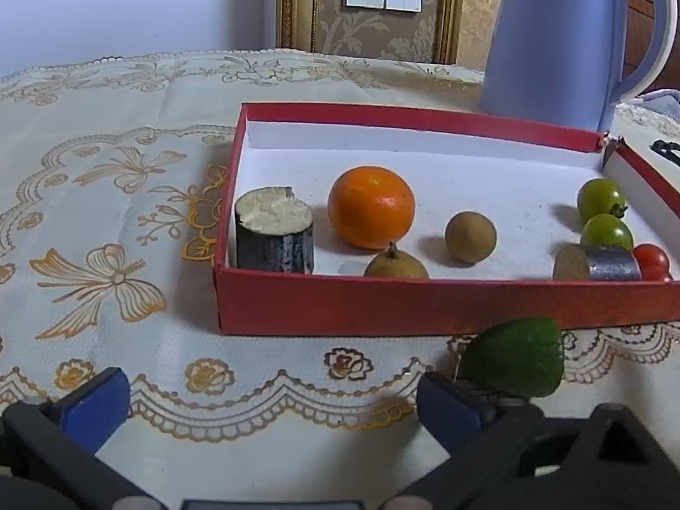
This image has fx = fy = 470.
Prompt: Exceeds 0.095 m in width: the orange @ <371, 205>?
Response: Nope

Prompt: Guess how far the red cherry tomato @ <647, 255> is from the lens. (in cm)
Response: Approx. 20 cm

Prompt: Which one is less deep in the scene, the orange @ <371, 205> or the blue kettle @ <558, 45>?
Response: The orange

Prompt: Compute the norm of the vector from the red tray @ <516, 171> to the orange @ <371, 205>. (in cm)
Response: Approx. 17 cm

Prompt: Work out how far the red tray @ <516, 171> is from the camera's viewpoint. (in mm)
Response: Approx. 308 mm

